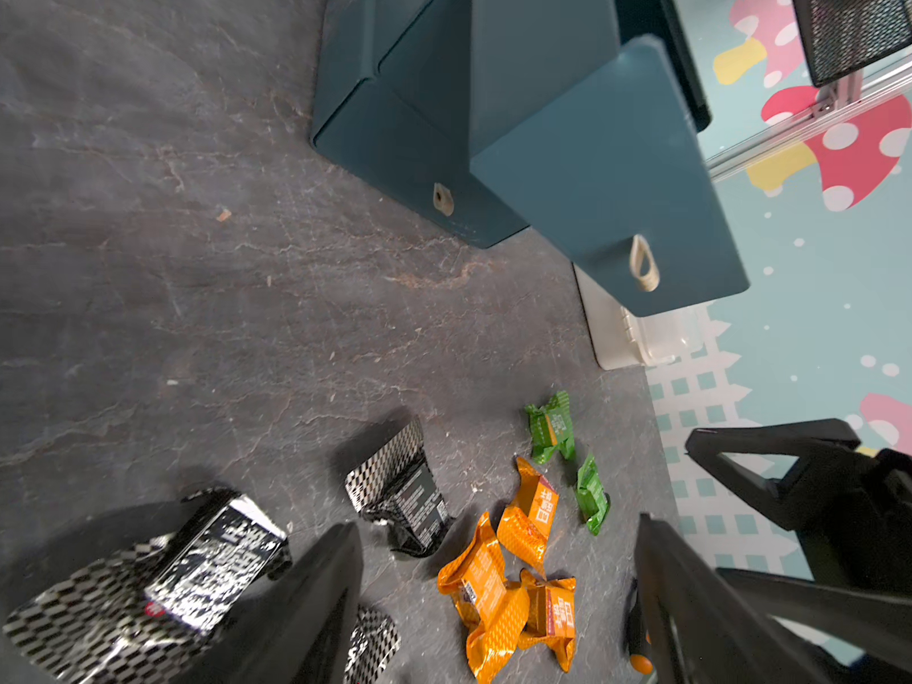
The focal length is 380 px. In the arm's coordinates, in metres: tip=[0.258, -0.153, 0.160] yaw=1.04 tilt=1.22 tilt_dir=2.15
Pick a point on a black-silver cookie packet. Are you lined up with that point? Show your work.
Black-silver cookie packet: pixel (394, 492)
Going straight down, the gripper lands at: (265, 558)
Error right in the picture ≈ 0.067 m
Error up in the picture ≈ 0.034 m
Picture right, in the arm's axes = (cos(yaw), sin(yaw)) = (cos(1.04), sin(1.04)) = (0.506, 0.862)
Picture up, in the arm's axes = (-sin(yaw), cos(yaw)) = (-0.862, 0.506)
Move = error right × picture right + error up × picture up = 0.067 × (0.506, 0.862) + 0.034 × (-0.862, 0.506) = (0.005, 0.075) m
New position = tip + move = (0.258, -0.153) + (0.005, 0.075) = (0.263, -0.078) m
Length of the move = √(0.005² + 0.075²) = 0.075 m
Lined up (within 0.02 m)? 0.075 ≥ 0.02, so no
